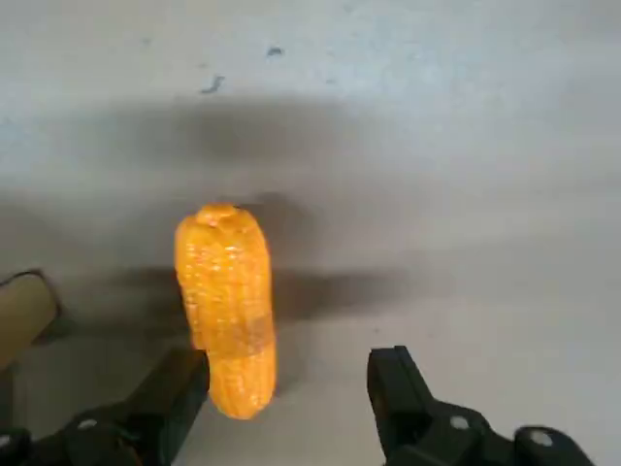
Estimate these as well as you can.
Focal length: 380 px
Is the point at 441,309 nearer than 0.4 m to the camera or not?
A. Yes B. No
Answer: A.
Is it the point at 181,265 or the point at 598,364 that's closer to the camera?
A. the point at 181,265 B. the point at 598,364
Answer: A.
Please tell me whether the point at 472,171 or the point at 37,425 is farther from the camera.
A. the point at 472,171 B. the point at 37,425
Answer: B.
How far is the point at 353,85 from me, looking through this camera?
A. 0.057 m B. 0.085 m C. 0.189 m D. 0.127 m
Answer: C.
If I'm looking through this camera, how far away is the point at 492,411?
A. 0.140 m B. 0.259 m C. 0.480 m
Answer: B.
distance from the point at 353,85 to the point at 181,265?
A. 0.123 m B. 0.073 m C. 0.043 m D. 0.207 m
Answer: A.
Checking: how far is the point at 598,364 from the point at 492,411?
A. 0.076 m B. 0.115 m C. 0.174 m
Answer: A.
